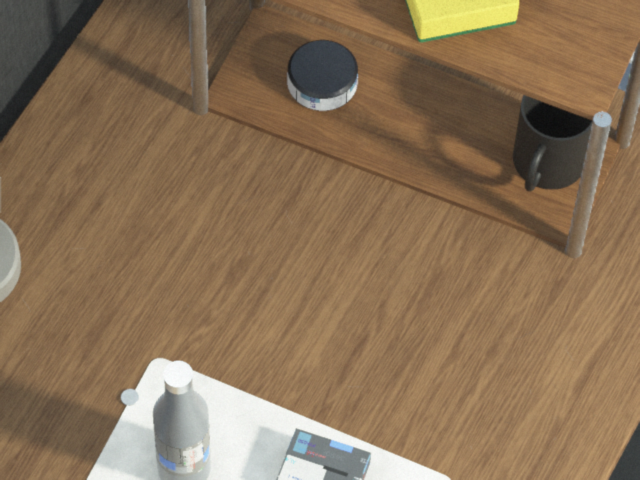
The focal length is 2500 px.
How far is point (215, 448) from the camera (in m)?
2.796
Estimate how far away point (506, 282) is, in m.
2.910
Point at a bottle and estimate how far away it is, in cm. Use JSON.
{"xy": [181, 427], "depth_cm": 263.9}
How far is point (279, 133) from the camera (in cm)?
299.5
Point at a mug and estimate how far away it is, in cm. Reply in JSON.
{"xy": [549, 145], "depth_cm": 288.0}
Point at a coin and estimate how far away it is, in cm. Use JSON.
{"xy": [130, 397], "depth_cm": 282.3}
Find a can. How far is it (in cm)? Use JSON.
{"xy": [322, 75], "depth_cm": 299.5}
